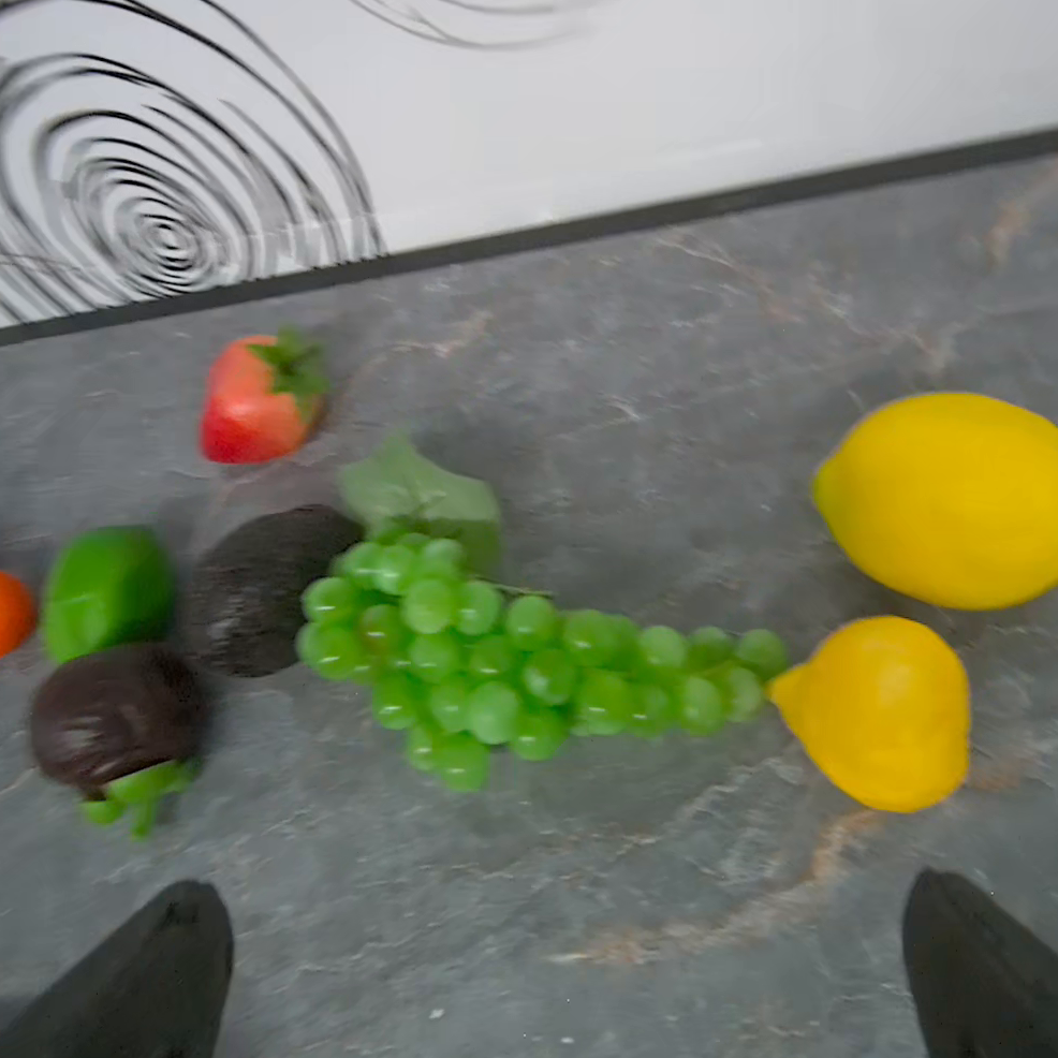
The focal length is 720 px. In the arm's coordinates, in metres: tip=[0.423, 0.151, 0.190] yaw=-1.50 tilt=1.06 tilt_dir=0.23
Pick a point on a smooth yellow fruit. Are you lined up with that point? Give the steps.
Smooth yellow fruit: pixel (963, 498)
Where the gripper would land if it went straight down: (699, 960)
Gap right in the picture: about 0.100 m
Gap up in the picture: about 0.112 m
Picture right, in the arm's axes = (cos(yaw), sin(yaw)) = (cos(-1.50), sin(-1.50)) = (0.071, -0.997)
Picture up, in the arm's axes = (-sin(yaw), cos(yaw)) = (0.997, 0.071)
Move = gap right * picture right + gap up * picture up = 0.100 * (0.071, -0.997) + 0.112 * (0.997, 0.071) = (0.119, -0.092) m
Target = tip + move = (0.423, 0.151) + (0.119, -0.092) = (0.542, 0.059) m
Length of the move = sqrt(0.119^2 + (-0.092)^2) = 0.150 m
Lined up (within 0.02 m)? 0.150 >= 0.02, so no
